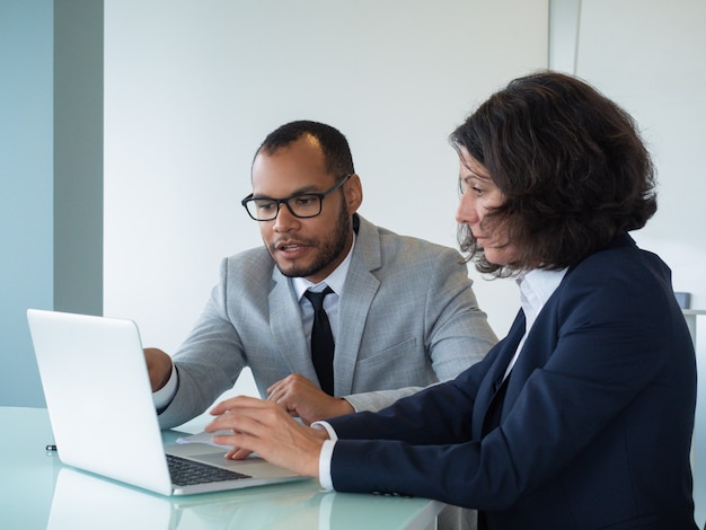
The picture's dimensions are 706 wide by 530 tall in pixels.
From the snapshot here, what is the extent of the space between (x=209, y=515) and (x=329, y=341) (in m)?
1.10

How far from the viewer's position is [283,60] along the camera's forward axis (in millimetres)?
4777

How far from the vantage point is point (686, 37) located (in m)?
4.00

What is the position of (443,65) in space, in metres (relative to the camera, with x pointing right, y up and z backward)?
(0.43, 0.95, -4.46)

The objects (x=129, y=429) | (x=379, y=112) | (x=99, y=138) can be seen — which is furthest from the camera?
(x=379, y=112)

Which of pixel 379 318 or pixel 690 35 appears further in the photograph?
pixel 690 35

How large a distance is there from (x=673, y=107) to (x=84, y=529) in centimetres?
342

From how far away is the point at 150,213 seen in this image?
5.08 m

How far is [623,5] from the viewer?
13.4 ft

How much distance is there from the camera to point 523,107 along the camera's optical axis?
5.05 feet

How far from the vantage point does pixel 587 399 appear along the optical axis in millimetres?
1387

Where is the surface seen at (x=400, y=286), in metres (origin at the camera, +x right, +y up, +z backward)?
(0.12, -0.06, -2.42)

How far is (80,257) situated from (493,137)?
7.33 ft

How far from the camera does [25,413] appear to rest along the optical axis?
2141 mm

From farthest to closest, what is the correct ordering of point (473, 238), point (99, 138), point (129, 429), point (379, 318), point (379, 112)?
1. point (379, 112)
2. point (99, 138)
3. point (379, 318)
4. point (473, 238)
5. point (129, 429)

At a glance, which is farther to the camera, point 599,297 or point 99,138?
point 99,138

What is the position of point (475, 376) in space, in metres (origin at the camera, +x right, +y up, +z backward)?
(0.24, -0.22, -1.83)

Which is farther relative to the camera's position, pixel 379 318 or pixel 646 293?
pixel 379 318

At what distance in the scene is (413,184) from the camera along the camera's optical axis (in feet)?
14.9

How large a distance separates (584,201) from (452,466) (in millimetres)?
488

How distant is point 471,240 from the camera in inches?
74.1

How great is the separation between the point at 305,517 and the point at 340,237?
1.20 meters

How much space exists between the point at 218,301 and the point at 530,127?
120 cm
